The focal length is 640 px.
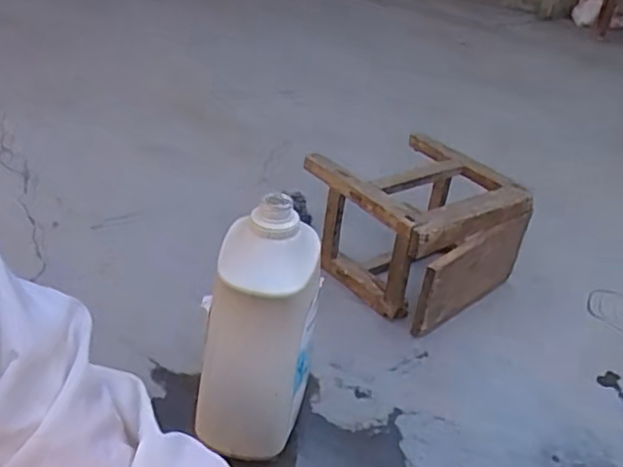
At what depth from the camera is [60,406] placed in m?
0.233

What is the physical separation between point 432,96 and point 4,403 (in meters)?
1.907

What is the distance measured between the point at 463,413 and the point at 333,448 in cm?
19.8

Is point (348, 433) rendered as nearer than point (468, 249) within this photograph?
Yes

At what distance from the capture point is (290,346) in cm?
72.0

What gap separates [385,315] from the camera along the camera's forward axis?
1.052 m

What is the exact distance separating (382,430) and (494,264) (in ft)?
1.263

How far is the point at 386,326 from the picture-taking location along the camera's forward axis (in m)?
1.039

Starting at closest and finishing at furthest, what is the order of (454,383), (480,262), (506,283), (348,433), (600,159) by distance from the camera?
(348,433)
(454,383)
(480,262)
(506,283)
(600,159)

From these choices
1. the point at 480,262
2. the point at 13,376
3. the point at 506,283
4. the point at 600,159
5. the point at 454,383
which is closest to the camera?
the point at 13,376

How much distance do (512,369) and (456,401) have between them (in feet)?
0.425

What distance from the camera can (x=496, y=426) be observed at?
0.883 metres

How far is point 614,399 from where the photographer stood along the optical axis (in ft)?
3.107

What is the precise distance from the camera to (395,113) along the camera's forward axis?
197.5 centimetres

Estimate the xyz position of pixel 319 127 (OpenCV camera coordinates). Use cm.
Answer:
(2.5, -30.8, 184.5)

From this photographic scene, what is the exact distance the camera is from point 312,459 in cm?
82.9

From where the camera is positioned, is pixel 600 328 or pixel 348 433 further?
pixel 600 328

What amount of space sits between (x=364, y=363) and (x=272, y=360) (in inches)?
10.34

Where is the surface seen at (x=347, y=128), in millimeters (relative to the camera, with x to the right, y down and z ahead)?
(105, -306, 1851)

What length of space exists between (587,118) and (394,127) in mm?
600

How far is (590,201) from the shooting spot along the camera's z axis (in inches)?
67.15

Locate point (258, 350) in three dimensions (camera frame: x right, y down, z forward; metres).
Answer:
(-0.061, 0.135, 0.736)

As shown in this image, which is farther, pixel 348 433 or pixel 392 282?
pixel 392 282
